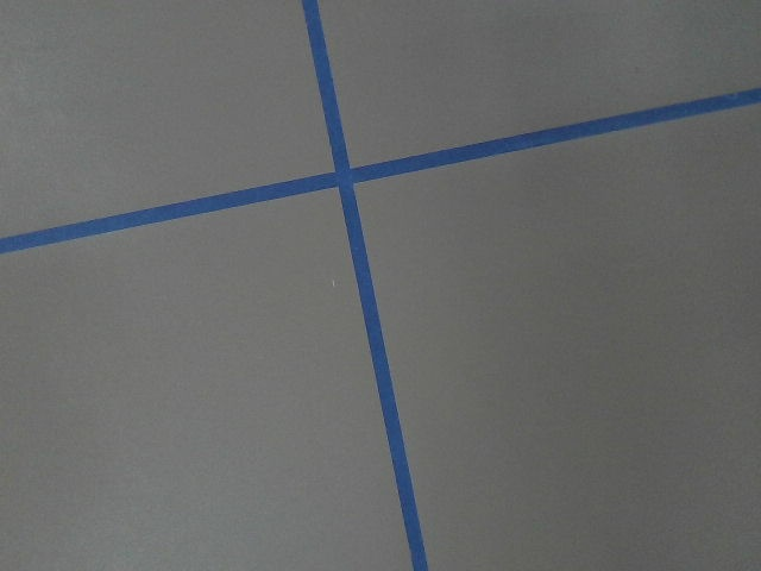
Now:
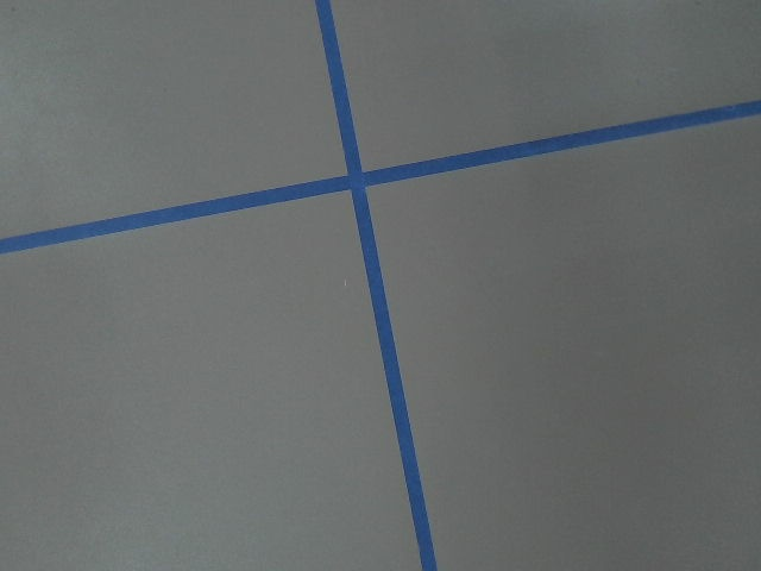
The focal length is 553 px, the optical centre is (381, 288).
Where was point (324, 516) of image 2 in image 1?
[314, 519]
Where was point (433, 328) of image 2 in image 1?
[424, 329]
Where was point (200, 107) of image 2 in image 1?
[181, 103]
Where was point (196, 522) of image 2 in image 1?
[186, 525]
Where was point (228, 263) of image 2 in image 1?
[214, 264]
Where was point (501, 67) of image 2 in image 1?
[493, 56]
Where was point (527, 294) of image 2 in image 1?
[520, 293]
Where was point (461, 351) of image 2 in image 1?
[453, 352]
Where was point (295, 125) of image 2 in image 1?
[280, 120]
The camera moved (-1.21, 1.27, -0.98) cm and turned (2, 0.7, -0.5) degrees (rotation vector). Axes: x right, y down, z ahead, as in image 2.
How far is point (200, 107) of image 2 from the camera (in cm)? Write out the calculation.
In image 1: (181, 103)
Lens distortion: small
Corrected for the turn = (181, 103) rotated by (-2, -0.7, 0.5) degrees = (177, 122)
Parallax in x = 177 − 200 = -23 px
Pixels from centre = 177 − 381 = -204 px
Depth = (focal length × move right − pixels from centre × move ahead) ÷ parallax = (553 × (-1.21) − (-204) × (-0.98)) ÷ (-23) = (-669.13 − 199.92) ÷ (-23) = -869.05 ÷ (-23) = 37.8 cm
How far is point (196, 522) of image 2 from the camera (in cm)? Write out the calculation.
In image 1: (186, 525)
Lens distortion: small
Corrected for the turn = (186, 525) rotated by (-2, -0.7, 0.5) degrees = (173, 548)
Parallax in y = 548 − 522 = 26 px
Pixels from centre = 548 − 288 = 260 px
Depth = (focal length × move down − pixels from centre × move ahead) ÷ parallax = (553 × 1.27 − 260 × (-0.98)) ÷ 26 = (702.31 − (-254.8)) ÷ 26 = 957.11 ÷ 26 = 36.8 cm
